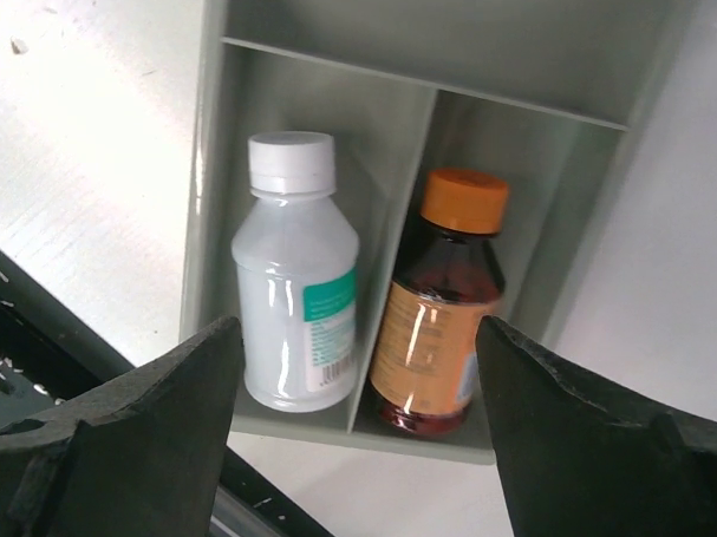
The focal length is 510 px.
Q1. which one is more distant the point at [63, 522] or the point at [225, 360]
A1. The point at [225, 360]

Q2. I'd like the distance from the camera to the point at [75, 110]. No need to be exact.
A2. 7 inches

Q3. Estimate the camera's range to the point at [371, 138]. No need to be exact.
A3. 8 inches

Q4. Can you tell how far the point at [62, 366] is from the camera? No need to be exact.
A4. 10 inches

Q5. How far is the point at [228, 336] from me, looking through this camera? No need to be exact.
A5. 5 inches

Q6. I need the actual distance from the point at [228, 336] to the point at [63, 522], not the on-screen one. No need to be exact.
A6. 3 inches

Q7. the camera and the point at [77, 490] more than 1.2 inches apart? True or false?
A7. True

